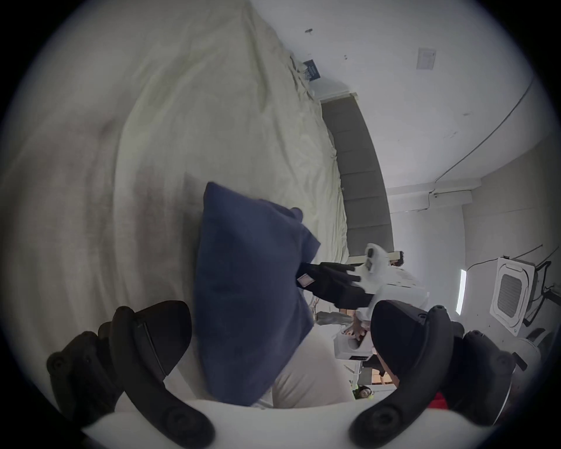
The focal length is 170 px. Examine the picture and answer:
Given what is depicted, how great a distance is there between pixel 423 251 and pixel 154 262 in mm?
4763

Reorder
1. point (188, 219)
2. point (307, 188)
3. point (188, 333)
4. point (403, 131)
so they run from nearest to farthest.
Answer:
point (188, 333)
point (188, 219)
point (307, 188)
point (403, 131)

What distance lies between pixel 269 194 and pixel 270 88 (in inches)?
9.38

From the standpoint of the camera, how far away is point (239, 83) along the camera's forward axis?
0.558ft

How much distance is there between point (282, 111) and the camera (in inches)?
12.25

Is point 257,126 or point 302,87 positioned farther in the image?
point 302,87

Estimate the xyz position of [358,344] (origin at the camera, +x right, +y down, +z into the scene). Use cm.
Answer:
(13.9, 21.4, 22.6)

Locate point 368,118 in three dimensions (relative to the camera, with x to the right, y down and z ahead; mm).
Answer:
(872, -1059, 1287)

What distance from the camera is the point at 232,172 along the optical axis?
0.157m

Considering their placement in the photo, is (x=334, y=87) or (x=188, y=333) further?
(x=334, y=87)

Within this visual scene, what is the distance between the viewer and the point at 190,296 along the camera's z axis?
96 mm

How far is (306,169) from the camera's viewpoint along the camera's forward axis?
41.4 cm

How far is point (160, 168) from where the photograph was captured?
8.4 cm

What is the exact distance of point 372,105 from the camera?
1.088 m

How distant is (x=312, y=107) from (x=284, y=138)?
569mm

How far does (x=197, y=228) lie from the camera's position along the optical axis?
0.111 m

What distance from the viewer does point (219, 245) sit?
3.33 inches

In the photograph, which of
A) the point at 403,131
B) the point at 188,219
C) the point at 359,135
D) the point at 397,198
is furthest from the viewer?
the point at 397,198

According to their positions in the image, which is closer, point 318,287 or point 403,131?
point 318,287

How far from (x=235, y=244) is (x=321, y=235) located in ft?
1.415

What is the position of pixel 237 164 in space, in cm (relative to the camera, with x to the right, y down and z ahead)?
(-4.6, -6.5, 16.6)

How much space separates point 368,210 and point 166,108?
0.958m

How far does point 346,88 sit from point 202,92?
1356mm
